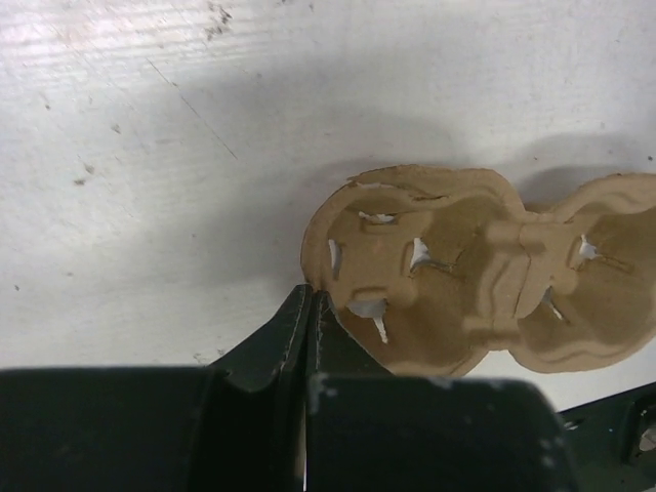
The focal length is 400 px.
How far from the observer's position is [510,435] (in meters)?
0.030

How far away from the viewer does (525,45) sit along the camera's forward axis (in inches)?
7.29

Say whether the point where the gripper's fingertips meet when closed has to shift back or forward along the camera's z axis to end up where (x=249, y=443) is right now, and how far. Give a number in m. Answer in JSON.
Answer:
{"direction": "back", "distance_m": 0.098}

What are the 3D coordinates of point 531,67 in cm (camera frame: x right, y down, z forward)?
(9.8, -8.7, 19.0)

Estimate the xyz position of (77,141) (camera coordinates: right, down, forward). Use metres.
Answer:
(-0.095, -0.042, 0.153)

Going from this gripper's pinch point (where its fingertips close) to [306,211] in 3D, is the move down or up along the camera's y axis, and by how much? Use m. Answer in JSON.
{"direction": "up", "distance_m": 0.035}

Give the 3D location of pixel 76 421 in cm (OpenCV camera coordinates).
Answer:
(-1.9, 1.3, 3.1)

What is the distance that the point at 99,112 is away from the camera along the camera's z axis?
15.1 centimetres

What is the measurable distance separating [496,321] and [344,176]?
0.096 metres

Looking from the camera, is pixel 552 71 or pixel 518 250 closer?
pixel 518 250

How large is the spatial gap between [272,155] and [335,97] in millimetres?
37

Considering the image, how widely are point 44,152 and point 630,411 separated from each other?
16.69 inches

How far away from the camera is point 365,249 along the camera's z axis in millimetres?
186

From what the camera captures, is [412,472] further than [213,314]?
No

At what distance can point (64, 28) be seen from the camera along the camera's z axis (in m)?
0.139

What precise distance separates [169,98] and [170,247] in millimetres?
62

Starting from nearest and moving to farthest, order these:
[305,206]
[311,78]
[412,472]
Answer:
[412,472], [311,78], [305,206]

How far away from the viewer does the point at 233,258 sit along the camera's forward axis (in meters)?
0.186

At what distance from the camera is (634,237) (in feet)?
0.695

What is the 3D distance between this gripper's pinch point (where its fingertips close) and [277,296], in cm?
5.4

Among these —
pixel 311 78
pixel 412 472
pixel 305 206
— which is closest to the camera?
pixel 412 472

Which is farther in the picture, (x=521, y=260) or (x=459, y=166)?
(x=459, y=166)

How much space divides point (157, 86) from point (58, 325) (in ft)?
0.368

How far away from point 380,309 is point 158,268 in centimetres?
11.2

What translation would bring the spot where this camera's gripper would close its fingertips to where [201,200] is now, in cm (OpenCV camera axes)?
(-4.9, -3.9, 2.4)

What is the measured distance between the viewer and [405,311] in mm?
204

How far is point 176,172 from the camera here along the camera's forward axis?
6.55 inches
